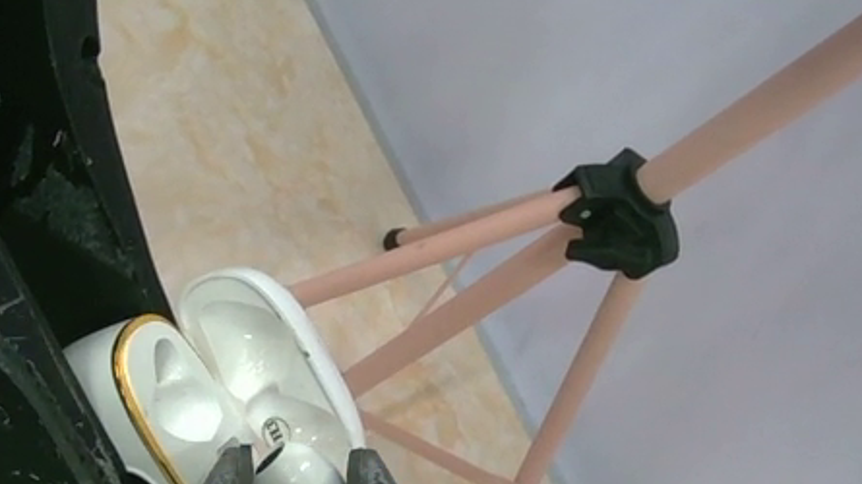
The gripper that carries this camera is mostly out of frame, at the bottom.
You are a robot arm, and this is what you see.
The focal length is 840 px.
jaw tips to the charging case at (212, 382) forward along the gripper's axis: 12 mm
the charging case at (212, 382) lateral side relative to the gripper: left
